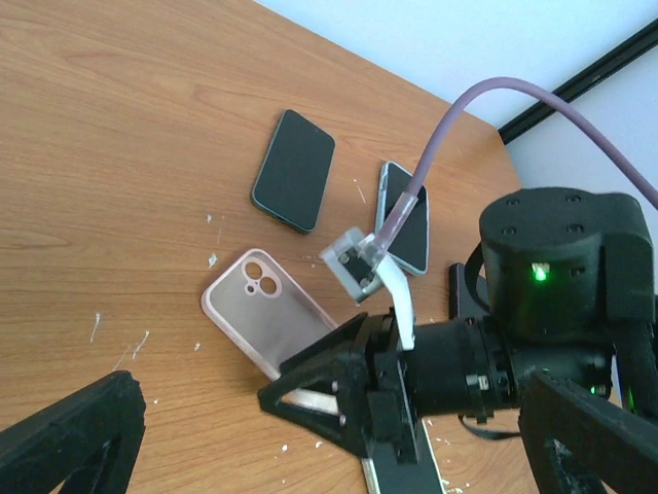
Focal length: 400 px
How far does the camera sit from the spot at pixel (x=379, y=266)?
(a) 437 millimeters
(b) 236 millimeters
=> b
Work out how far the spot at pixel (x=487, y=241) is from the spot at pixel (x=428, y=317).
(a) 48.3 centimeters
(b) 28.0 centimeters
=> b
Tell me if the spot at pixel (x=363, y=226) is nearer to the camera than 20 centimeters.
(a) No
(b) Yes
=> a
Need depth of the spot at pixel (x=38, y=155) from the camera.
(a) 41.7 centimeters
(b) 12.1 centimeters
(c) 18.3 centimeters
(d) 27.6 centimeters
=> d
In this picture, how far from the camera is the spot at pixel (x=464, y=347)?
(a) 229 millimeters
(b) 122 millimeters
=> a
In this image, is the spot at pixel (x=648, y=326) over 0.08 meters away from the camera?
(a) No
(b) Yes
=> b
